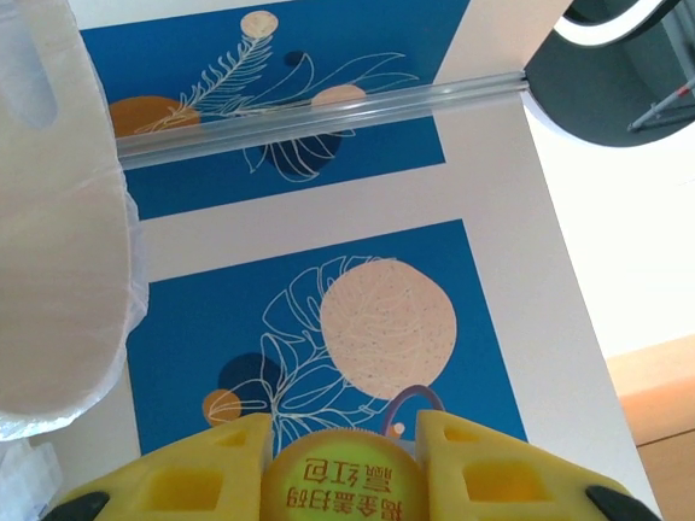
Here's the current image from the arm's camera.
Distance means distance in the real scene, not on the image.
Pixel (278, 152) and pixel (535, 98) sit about 211.7 cm from each other.
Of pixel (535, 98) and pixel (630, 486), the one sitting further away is pixel (535, 98).
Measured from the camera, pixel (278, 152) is 86.1 cm away.
